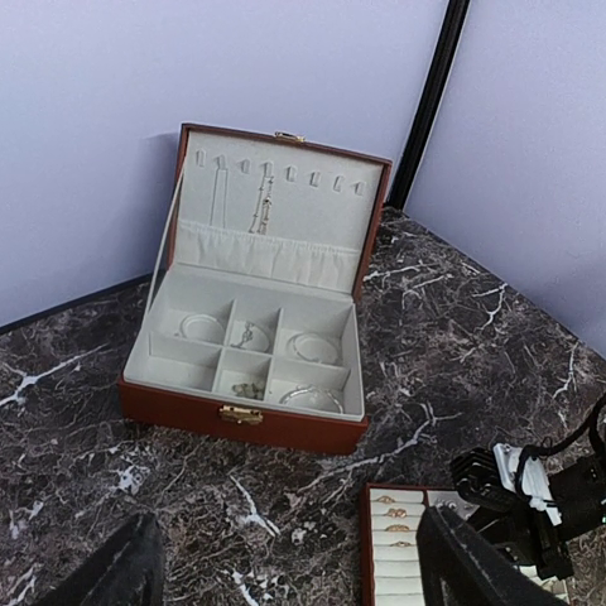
[request] Relative to my gripper, is the open brown box located at (241, 421) on the left or the right?
[reply] Going by the photo, left.
[request] Determine the axial distance between the fingertips and the open brown box located at (241, 421).
[reply] About 24.0 cm along the axis.
